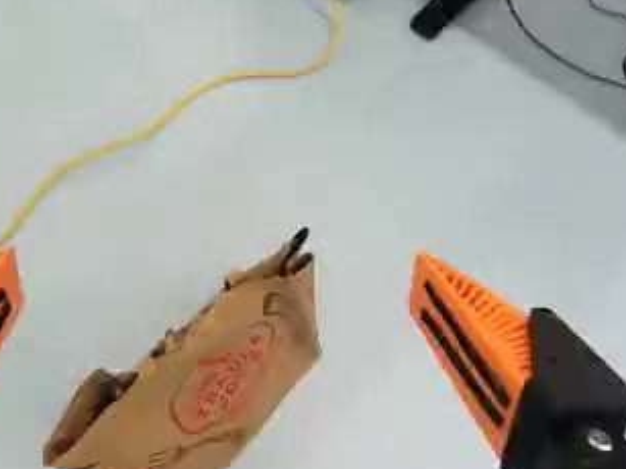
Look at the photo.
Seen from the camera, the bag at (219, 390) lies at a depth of 67.8 cm.
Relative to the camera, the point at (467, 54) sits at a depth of 112.1 cm.
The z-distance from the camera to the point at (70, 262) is 84.5 cm.
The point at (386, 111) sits 104.4 cm from the camera.
